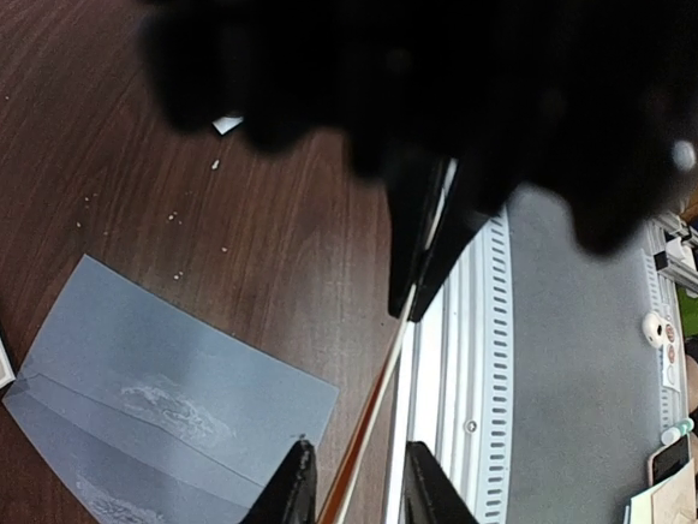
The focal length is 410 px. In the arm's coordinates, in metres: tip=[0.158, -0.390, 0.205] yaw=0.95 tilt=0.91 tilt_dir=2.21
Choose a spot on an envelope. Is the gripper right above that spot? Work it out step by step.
Envelope: pixel (133, 397)
Where the gripper would land: (255, 430)
Error right in the picture: about -0.087 m
Error up in the picture: about 0.013 m
Picture right, in the arm's axes = (cos(yaw), sin(yaw)) = (cos(0.95), sin(0.95)) = (0.582, 0.813)
Picture up, in the arm's axes = (-sin(yaw), cos(yaw)) = (-0.813, 0.582)
Move = error right * picture right + error up * picture up = -0.087 * (0.582, 0.813) + 0.013 * (-0.813, 0.582) = (-0.061, -0.063) m
Goal = tip + move = (0.158, -0.390) + (-0.061, -0.063) = (0.097, -0.453) m
Distance to move = sqrt((-0.061)^2 + (-0.063)^2) = 0.088 m
Lined up (within 0.02 m)? 0.088 >= 0.02, so no
